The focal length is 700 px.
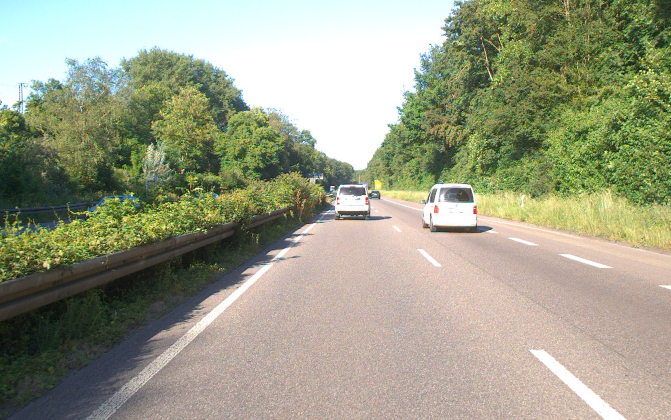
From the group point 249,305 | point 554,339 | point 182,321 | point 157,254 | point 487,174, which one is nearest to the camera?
point 554,339

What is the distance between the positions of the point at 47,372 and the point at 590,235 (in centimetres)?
2208

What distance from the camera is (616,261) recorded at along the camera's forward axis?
15717 mm

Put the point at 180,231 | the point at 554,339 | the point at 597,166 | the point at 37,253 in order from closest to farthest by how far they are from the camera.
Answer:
the point at 37,253
the point at 554,339
the point at 180,231
the point at 597,166

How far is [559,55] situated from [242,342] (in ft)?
133

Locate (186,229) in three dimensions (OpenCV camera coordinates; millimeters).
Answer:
(-2622, 321, 12496)

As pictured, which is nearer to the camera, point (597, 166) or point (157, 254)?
point (157, 254)

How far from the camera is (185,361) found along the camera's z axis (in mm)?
6353

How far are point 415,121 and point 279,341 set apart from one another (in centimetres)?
7349

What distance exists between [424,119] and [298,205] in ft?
162

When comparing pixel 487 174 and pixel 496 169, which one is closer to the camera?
pixel 496 169

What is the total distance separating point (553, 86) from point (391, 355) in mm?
41710

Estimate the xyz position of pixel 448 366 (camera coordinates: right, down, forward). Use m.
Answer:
(0.99, 1.31, 6.17)

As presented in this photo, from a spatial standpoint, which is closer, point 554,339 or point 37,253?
point 37,253

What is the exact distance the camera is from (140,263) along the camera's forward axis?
920cm

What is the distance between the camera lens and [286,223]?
2603cm

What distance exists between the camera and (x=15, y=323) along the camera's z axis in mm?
6544

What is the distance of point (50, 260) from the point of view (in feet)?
21.4

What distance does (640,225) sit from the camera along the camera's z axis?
2151 cm

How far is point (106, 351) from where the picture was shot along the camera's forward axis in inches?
266

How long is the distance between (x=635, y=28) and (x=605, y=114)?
14.9 ft

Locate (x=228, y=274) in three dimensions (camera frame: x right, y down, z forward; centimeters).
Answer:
(-193, 111, 1285)

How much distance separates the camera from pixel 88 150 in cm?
6079
